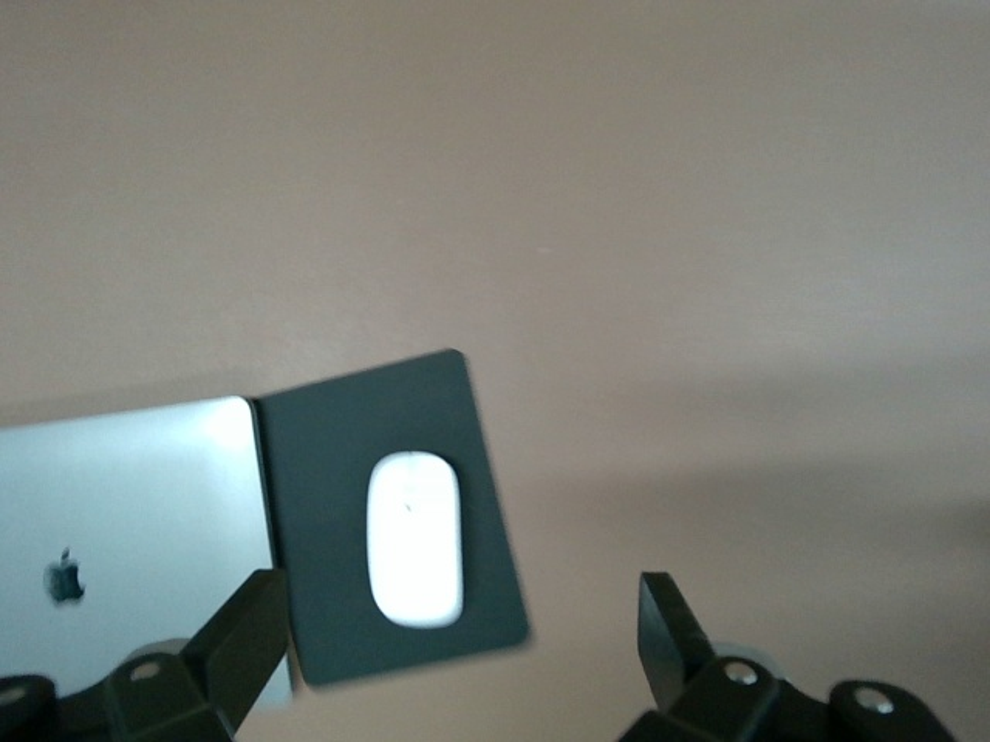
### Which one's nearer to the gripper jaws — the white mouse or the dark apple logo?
The white mouse is the closer one.

